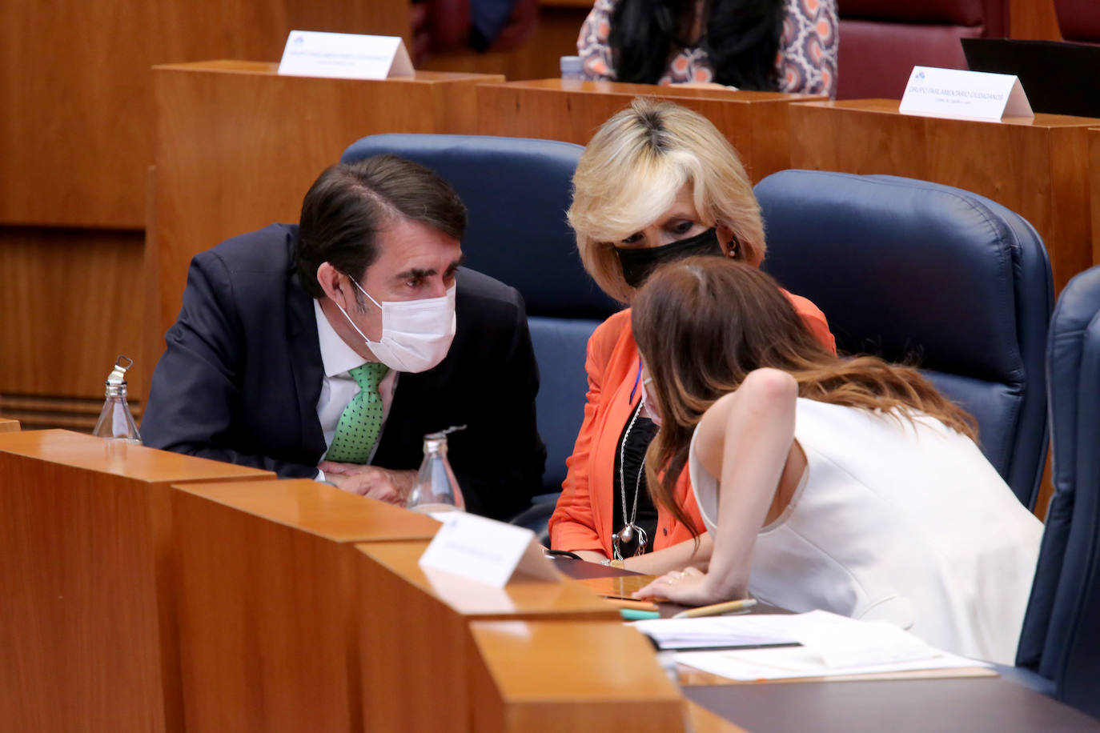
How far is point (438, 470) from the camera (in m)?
8.458
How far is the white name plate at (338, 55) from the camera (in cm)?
969.0
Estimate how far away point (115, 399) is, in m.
8.796
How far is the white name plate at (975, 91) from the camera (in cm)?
912.2
